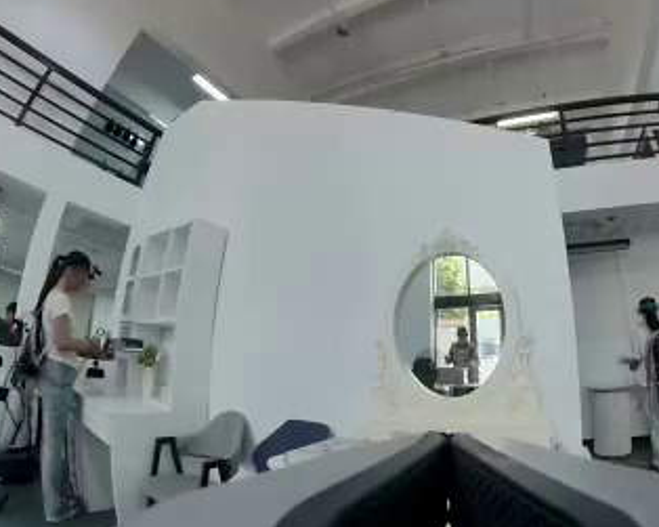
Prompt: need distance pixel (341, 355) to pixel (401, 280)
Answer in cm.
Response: It's about 45cm.

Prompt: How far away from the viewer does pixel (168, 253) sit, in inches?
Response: 88in.

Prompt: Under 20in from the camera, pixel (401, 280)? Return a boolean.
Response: False

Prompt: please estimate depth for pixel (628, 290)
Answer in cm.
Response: It's about 255cm away.

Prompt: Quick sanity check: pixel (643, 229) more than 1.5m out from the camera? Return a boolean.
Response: True

